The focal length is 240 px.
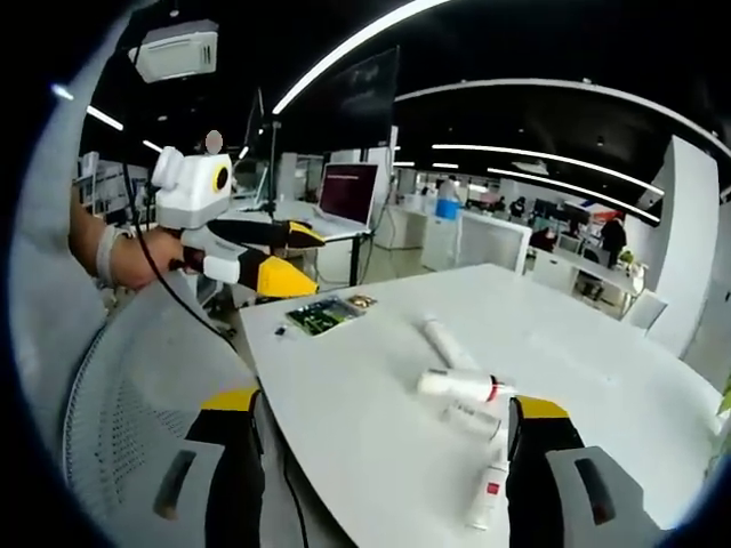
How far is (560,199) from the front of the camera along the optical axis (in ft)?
12.941

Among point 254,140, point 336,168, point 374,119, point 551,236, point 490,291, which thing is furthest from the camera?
point 551,236

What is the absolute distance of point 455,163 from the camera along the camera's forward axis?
485.7cm

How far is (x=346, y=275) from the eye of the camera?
234.2 centimetres

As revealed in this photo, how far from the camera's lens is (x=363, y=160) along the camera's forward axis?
869 mm

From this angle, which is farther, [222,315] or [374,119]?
[222,315]

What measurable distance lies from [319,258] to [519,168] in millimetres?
4941

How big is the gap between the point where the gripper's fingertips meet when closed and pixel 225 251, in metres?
0.166

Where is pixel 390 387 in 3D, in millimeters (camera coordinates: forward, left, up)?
(355, -14, -159)

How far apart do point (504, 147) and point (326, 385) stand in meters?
5.304

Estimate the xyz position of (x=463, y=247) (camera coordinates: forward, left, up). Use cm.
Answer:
(135.7, -48.2, 22.8)

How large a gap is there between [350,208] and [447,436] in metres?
0.794

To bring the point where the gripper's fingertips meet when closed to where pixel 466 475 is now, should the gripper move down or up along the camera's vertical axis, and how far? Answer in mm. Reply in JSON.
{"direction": "down", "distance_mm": 175}

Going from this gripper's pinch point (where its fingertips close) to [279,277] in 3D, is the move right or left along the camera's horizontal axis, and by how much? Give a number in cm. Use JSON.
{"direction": "left", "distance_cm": 8.7}

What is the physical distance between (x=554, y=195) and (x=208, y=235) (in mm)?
5814

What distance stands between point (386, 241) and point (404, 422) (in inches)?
151.14

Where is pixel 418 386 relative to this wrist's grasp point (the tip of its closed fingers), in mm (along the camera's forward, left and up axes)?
(214, -45, -97)

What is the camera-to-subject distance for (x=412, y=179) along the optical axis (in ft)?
16.194

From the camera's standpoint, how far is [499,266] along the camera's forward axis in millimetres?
1150

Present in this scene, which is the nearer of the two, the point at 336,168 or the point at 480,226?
the point at 336,168

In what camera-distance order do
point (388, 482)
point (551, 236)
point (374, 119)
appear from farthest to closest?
1. point (551, 236)
2. point (374, 119)
3. point (388, 482)

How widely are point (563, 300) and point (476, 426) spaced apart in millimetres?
849

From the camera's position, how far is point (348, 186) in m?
0.854

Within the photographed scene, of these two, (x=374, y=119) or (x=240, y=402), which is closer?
(x=240, y=402)

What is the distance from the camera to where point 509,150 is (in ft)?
12.608

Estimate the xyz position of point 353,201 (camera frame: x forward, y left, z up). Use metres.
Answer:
(0.845, 0.102, 0.309)

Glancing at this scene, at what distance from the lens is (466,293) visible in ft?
2.456
